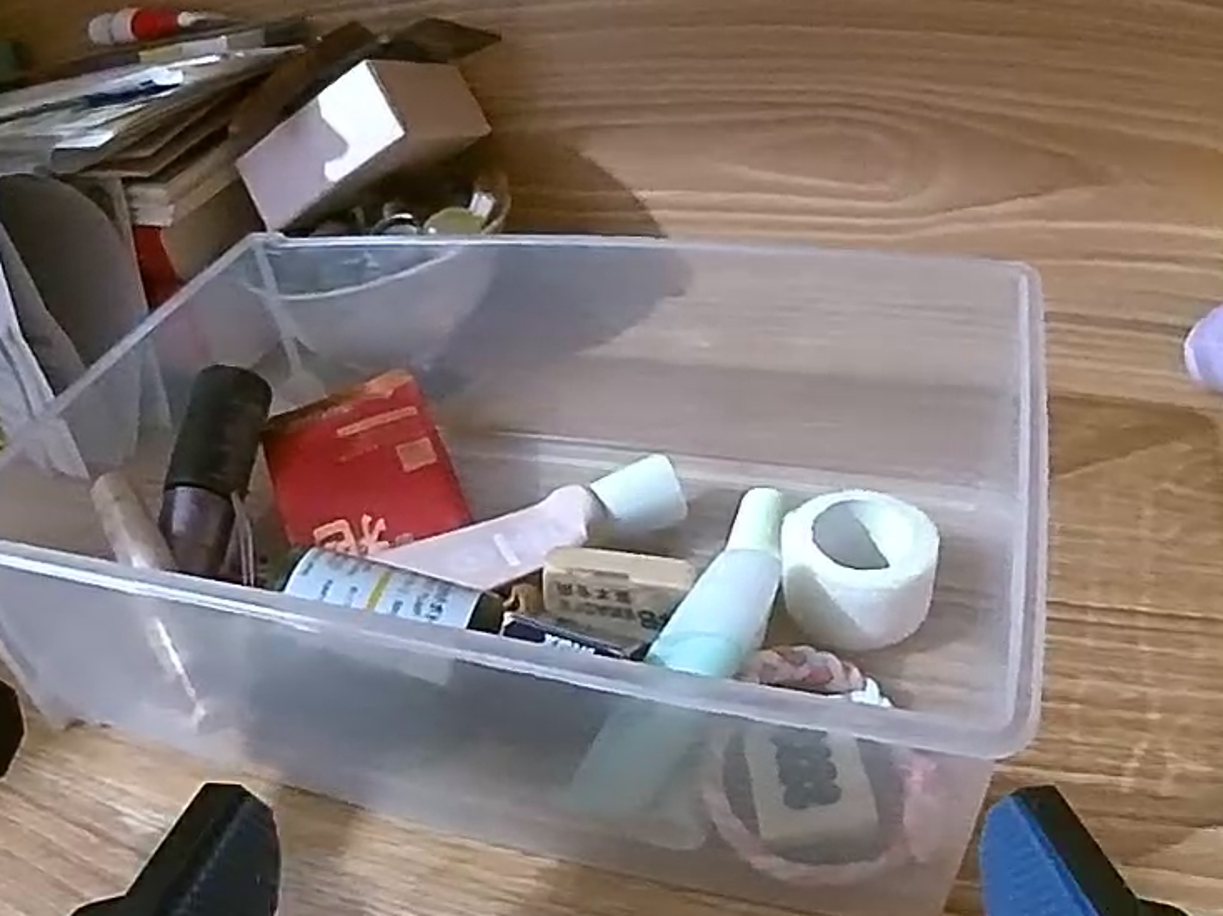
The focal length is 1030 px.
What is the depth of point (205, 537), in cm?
28.2
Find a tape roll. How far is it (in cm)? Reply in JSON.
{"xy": [858, 552], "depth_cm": 26.5}
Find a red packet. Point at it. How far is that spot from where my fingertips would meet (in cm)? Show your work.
Where the fingertips would meet: at (631, 816), depth ≈ 12.9 cm
Red packet: at (359, 462), depth ≈ 30.7 cm
Ahead = object depth − fingertip depth = 30.7 − 12.9 = 17.8 cm
Right of the fingertips ≈ -8.2 cm
Down from the fingertips ≈ -5.8 cm
Straight-line distance = √(ahead² + right² + down²) = √(17.8² + (-8.2)² + (-5.8)²) = 20.4 cm
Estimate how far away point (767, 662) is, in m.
0.237
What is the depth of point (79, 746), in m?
0.268
